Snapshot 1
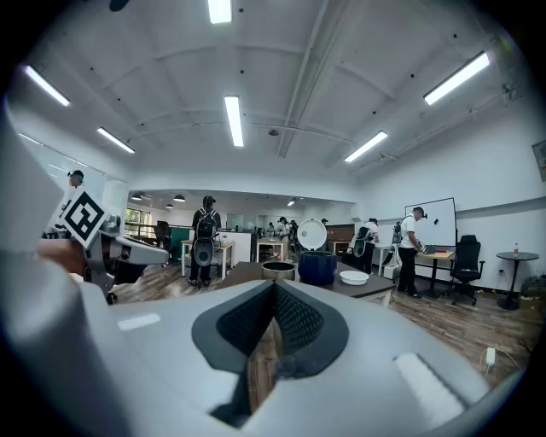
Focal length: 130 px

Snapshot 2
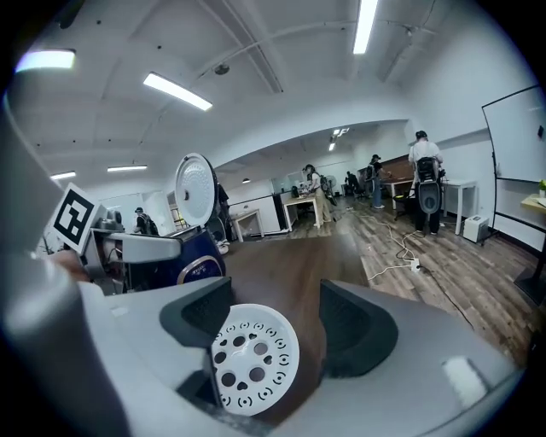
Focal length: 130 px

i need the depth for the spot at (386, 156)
2.94 m

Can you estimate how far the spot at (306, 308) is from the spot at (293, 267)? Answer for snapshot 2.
0.18 m

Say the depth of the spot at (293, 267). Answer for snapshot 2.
0.43 m

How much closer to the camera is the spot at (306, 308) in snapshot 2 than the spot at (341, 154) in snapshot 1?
2.96 m

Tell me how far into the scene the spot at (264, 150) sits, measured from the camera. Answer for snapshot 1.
3.69 m

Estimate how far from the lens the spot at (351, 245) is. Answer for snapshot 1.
3.61 m

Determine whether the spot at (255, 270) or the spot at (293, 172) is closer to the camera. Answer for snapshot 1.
The spot at (255, 270)

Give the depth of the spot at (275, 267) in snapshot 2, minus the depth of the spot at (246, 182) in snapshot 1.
-3.12 m

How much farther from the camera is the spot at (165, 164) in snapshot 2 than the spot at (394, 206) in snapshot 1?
1.07 m

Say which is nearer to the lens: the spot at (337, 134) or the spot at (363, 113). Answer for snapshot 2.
The spot at (363, 113)

